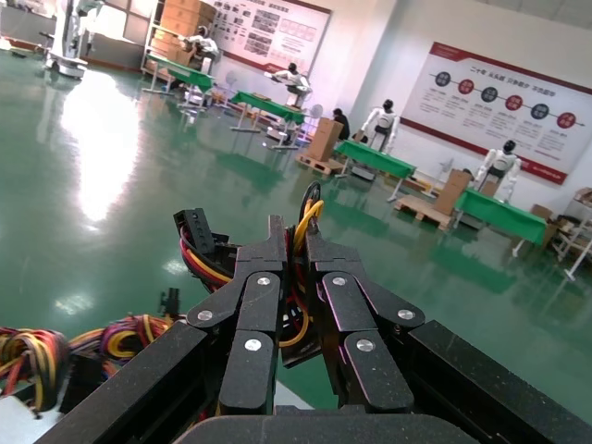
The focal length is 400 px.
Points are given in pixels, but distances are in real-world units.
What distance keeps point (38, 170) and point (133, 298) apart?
1652 millimetres

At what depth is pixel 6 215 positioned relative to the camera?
229.4 cm

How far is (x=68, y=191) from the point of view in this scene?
2.86m

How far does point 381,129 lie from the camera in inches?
280.67

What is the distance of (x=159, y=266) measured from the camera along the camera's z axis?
2.46 m

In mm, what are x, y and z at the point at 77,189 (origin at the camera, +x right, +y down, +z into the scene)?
(-1671, -250, 2955)

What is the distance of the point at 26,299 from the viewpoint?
1.77m

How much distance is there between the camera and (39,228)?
2304 millimetres

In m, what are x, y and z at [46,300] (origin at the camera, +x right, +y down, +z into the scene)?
(-1.179, 0.370, 1.811)

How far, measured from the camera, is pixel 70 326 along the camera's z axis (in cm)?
173.6

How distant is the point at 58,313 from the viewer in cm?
177.2

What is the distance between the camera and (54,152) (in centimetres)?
340.9

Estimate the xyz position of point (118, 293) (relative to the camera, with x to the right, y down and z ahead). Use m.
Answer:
(-0.942, 0.381, 2.070)
